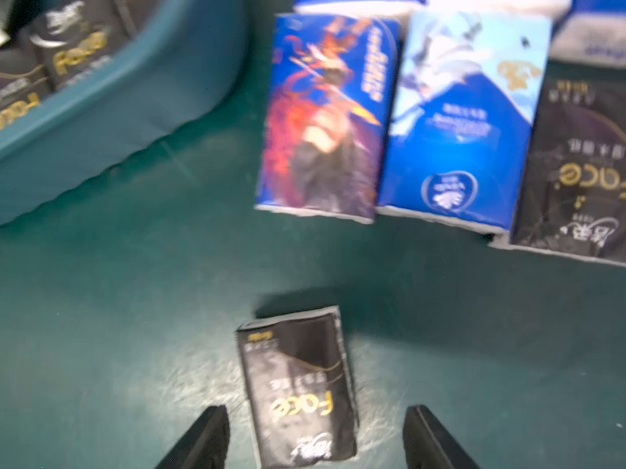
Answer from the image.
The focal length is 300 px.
I'd like to know the width of the single black pack located at (300,389). Roughly is fine.
0.05 m
How far back from the lens is the single black pack located at (300,389)? Roughly is fine.
0.14 m
